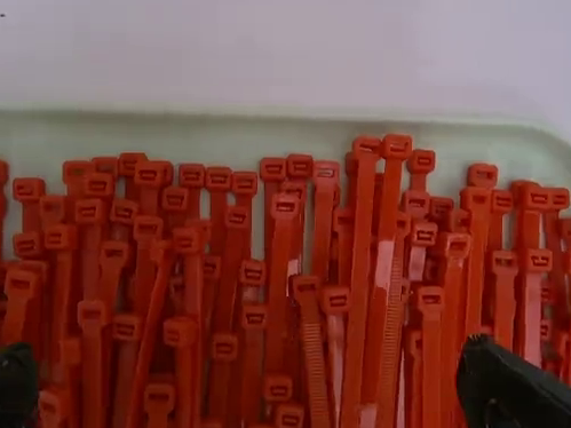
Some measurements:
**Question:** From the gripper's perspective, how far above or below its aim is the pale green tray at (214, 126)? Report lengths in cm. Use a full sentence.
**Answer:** In the wrist camera image, the vertical offset of the pale green tray at (214, 126) from the gripper's pointing line is 2.5 centimetres up.

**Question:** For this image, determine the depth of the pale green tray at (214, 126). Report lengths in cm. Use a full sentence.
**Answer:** From where the picture was taken, the pale green tray at (214, 126) is about 16.2 centimetres away.

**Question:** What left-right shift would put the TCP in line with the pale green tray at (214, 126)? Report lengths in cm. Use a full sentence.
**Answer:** Measured left/right from the fingertips, the pale green tray at (214, 126) sits 1.2 centimetres to the left.

